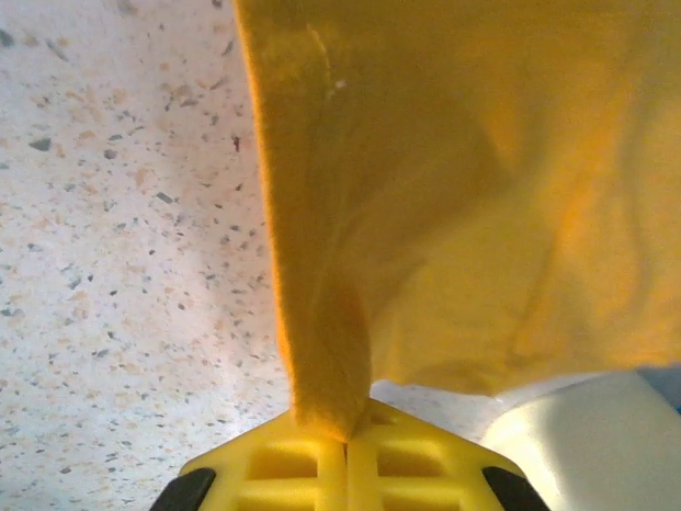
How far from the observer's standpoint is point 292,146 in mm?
91

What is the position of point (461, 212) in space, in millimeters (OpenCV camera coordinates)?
(35, -12, 123)

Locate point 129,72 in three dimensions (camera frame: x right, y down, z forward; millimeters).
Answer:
(-37, -32, 76)

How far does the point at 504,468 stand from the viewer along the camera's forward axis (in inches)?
2.43

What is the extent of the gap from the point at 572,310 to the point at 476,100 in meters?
0.117

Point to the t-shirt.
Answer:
[470, 180]

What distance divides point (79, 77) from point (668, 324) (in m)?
0.250

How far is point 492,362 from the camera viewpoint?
190mm

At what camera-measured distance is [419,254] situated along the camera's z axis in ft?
0.435

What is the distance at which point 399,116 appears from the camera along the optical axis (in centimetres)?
9.7

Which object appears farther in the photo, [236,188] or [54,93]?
[236,188]

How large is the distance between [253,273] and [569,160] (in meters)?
0.095

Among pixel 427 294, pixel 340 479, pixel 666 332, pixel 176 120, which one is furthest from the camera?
pixel 666 332

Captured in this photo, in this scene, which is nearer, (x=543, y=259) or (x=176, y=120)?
(x=176, y=120)

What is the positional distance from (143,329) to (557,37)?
0.126 metres

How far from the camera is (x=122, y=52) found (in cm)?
7.4

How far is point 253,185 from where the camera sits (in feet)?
0.326

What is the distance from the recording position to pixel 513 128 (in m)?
0.108
